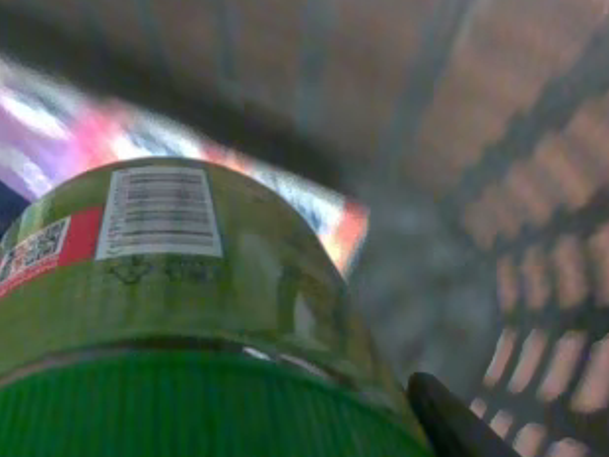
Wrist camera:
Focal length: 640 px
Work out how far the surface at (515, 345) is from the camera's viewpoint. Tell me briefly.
24.9 centimetres from the camera.
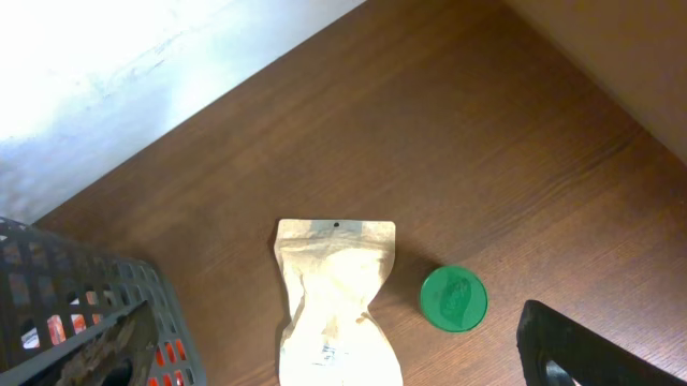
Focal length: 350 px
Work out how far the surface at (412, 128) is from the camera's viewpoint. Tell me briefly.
49.7 centimetres from the camera.
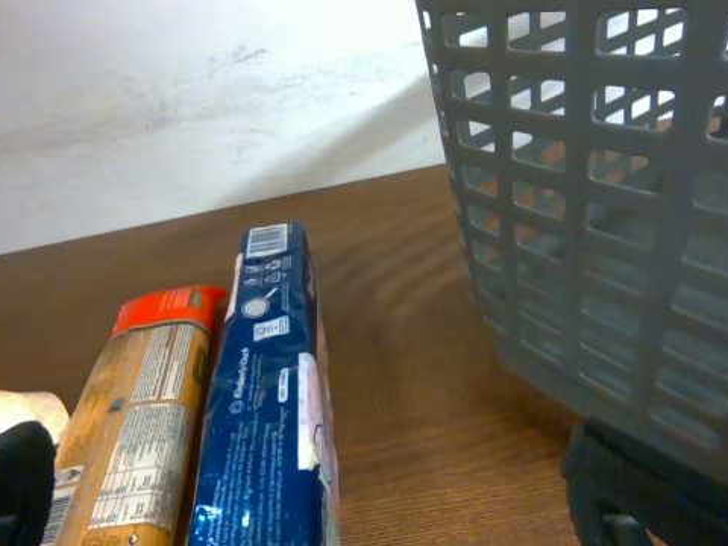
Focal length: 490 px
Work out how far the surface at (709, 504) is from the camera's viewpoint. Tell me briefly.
6.8 centimetres from the camera.
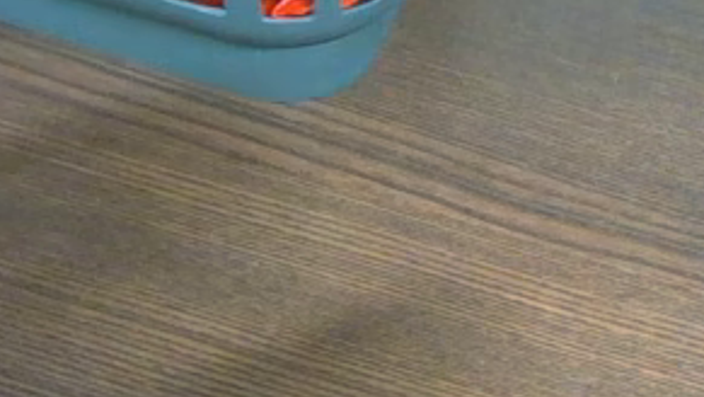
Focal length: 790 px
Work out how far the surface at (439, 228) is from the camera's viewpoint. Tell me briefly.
26.1 centimetres from the camera.
